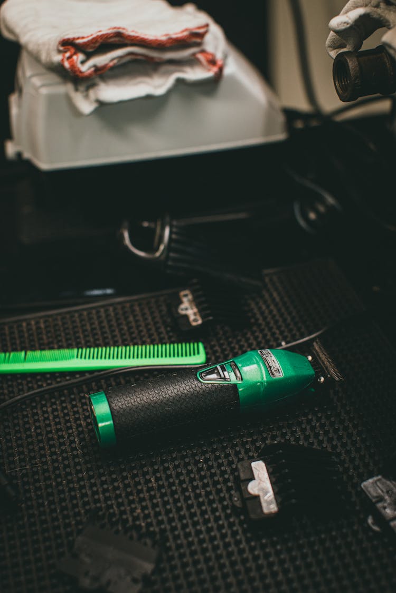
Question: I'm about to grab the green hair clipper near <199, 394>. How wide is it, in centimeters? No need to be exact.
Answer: 4

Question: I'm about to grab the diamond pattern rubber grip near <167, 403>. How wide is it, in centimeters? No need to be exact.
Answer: 4

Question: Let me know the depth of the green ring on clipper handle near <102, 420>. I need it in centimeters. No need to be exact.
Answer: 53

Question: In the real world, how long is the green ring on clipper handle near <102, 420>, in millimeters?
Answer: 36

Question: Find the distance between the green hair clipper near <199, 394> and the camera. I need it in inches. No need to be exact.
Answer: 21

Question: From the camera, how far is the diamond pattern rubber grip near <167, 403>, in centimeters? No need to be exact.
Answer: 54

